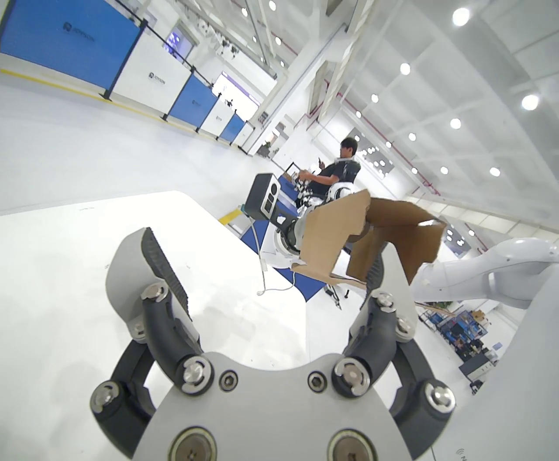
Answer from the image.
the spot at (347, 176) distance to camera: 2.39 metres
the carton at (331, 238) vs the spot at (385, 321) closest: the spot at (385, 321)
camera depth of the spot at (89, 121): 2.03 metres
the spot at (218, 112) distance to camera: 4.99 metres
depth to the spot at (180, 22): 4.56 metres
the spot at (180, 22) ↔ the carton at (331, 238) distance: 7.03 metres
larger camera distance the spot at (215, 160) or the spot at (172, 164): the spot at (215, 160)
